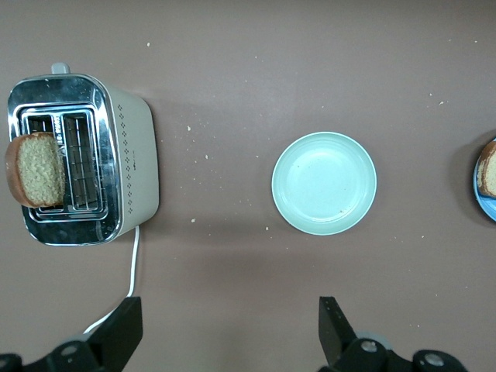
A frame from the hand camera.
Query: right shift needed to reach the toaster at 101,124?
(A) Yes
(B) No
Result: B
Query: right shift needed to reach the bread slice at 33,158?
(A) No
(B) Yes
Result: A
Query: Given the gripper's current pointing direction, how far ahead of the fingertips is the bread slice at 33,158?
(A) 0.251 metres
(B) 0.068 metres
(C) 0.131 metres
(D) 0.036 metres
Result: A
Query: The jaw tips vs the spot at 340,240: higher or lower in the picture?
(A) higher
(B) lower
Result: B
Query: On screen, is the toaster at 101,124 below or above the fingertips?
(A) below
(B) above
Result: B
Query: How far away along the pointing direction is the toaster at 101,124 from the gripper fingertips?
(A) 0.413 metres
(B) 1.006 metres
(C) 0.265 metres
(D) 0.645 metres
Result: C
